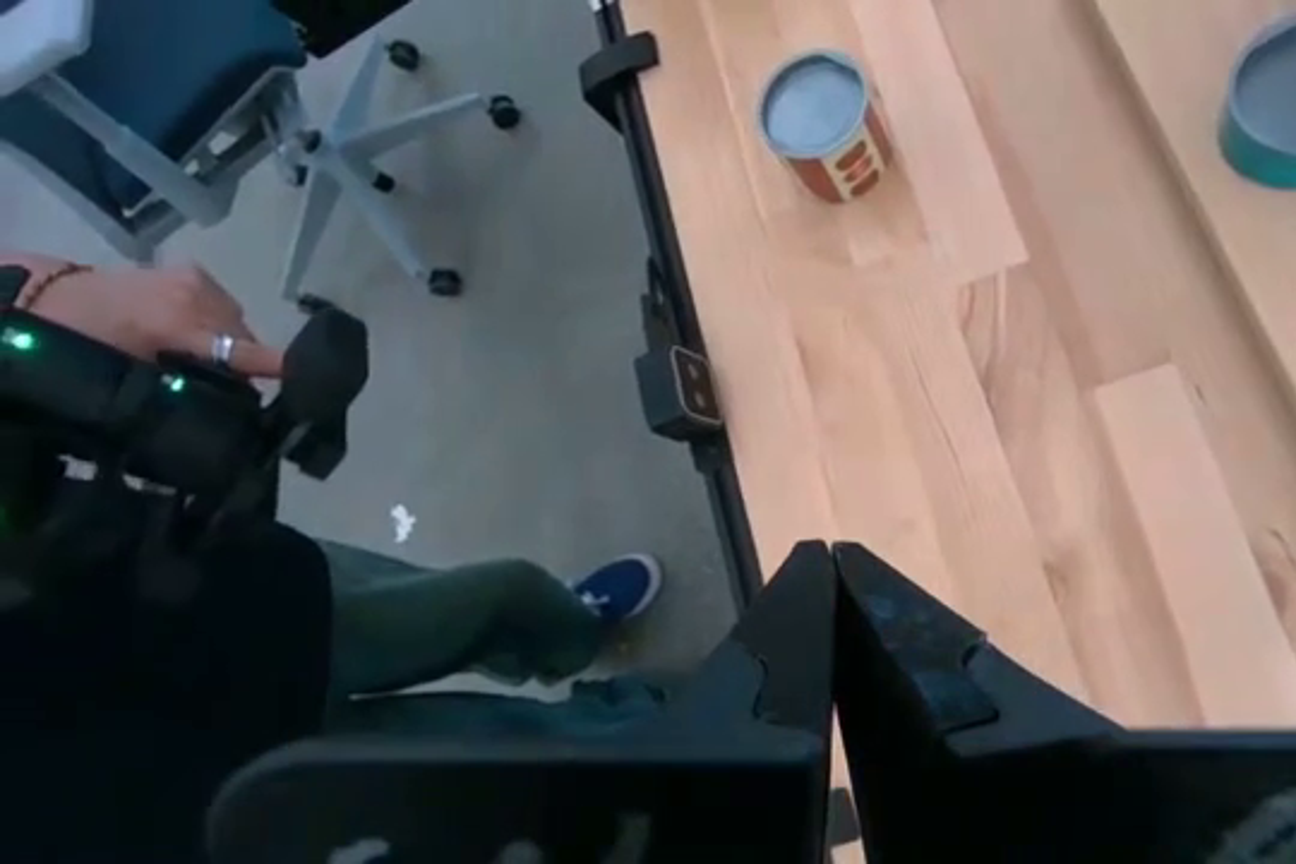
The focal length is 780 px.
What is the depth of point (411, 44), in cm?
180.5
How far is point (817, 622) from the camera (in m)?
0.08
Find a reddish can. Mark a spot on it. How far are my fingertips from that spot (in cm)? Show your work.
Where the fingertips would meet: at (835, 571), depth ≈ 10.9 cm
Reddish can: at (824, 130), depth ≈ 41.9 cm
Forward = object depth − fingertip depth = 41.9 − 10.9 = 31.0 cm
Right of the fingertips ≈ 2.4 cm
Down from the fingertips ≈ -18.4 cm
Total distance = √(forward² + right² + down²) = √(31.0² + 2.4² + (-18.4)²) = 36.1 cm
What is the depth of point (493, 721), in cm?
88.2
